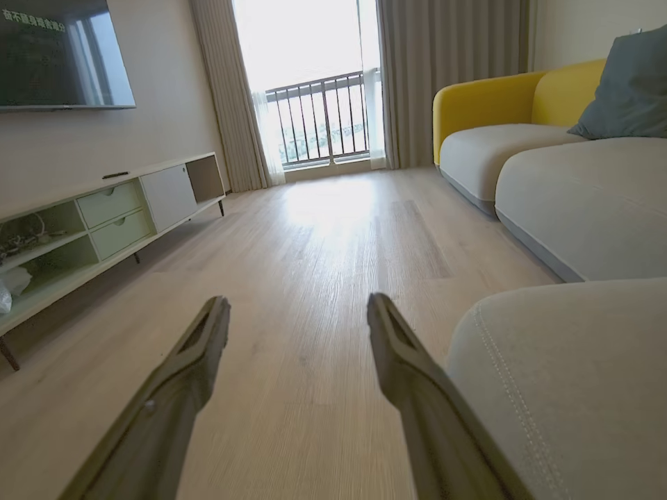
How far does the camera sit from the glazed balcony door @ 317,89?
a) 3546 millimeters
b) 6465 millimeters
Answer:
a
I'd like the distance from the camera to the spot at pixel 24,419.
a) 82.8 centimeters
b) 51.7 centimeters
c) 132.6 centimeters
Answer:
a
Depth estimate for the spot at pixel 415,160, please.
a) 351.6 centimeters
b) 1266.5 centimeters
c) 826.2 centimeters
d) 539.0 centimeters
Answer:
a
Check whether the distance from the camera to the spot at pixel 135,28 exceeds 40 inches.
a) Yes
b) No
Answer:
a
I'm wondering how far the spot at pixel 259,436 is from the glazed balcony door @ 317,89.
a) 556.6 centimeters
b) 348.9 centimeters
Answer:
b
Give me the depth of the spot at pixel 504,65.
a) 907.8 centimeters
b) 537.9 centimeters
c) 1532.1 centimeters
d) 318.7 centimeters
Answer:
d
